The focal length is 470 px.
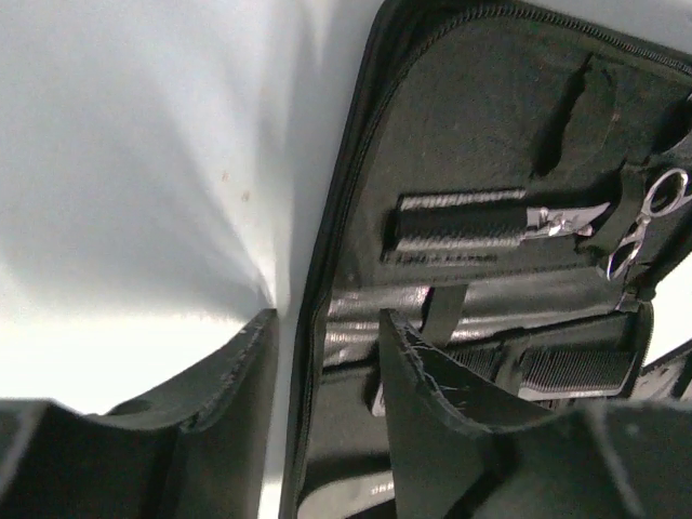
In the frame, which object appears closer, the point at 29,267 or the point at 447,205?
the point at 29,267

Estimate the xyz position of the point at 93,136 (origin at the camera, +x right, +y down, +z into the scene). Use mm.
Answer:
(-56, -27, 100)

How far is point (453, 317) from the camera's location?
182mm

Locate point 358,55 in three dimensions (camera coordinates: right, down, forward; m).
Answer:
(0.003, -0.053, 0.120)

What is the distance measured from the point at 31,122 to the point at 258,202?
2.16 inches

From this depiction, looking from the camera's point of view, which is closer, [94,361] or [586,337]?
[94,361]

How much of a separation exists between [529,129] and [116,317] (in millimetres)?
136

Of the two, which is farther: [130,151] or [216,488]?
[130,151]

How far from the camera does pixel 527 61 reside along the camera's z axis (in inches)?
5.25

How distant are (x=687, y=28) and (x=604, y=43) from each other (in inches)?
2.40

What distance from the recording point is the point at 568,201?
0.590ft

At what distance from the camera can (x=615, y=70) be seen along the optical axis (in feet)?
0.504

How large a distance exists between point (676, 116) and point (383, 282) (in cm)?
13.5

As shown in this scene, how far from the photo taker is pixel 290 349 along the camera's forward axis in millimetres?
162

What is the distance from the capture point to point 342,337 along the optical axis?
0.512ft

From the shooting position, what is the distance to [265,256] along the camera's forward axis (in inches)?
5.45

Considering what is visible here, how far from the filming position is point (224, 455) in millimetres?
90

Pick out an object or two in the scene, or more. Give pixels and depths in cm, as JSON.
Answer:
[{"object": "black toothed comb", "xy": [576, 370], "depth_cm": 24.6}]
